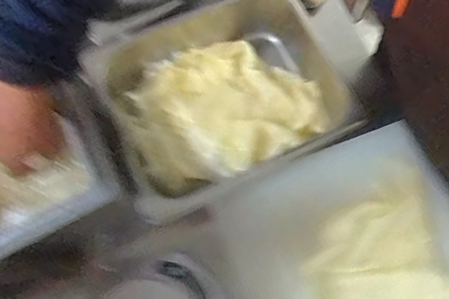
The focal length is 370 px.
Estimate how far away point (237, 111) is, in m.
0.550
